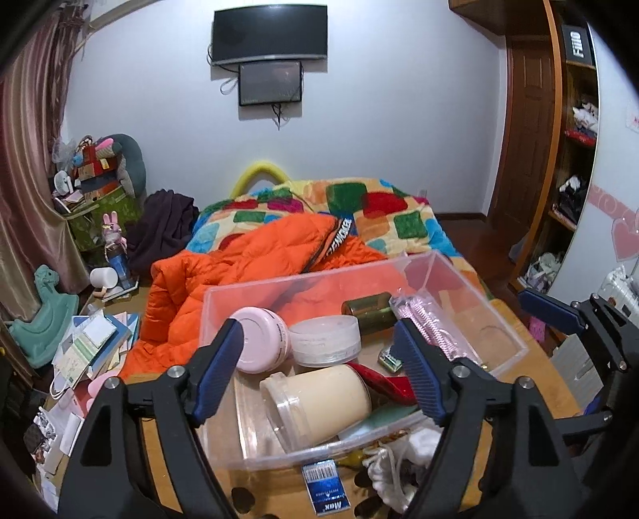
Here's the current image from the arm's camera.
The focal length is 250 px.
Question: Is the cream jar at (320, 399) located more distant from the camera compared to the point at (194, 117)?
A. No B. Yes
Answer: A

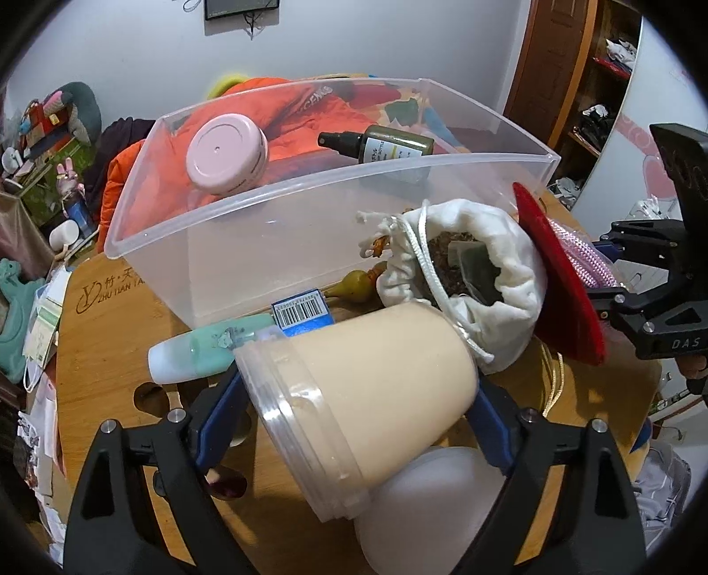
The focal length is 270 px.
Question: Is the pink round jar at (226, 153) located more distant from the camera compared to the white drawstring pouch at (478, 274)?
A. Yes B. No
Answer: A

